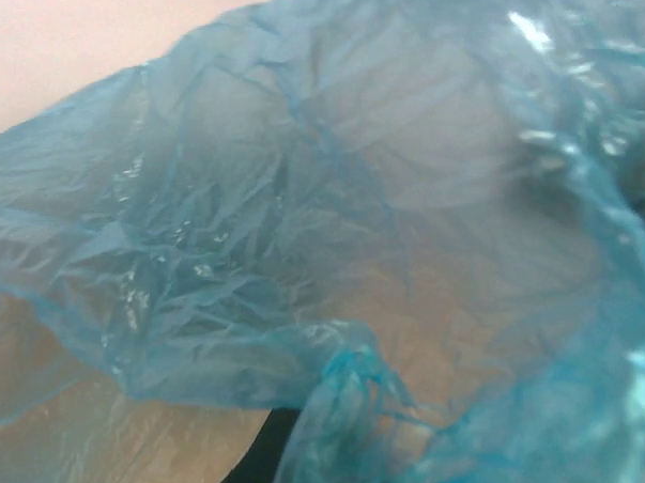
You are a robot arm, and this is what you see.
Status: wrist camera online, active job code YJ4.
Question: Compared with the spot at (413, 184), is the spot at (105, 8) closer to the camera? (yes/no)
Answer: no

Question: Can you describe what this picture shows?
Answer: It shows a close-up of crumpled, translucent blue plastic, with a tan surface showing through and a dark object partly visible at the bottom.

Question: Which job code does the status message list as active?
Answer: YJ4

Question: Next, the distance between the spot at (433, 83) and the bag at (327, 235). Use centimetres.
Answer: about 22.2 cm

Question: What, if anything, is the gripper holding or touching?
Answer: No gripper can be clearly made out, so it isn't plain whether anything is being held, though thin plastic fills the view.

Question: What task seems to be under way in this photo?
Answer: It seems to involve handling or moving in close to a crumpled sheet of thin plastic, though the exact task isn't clear.

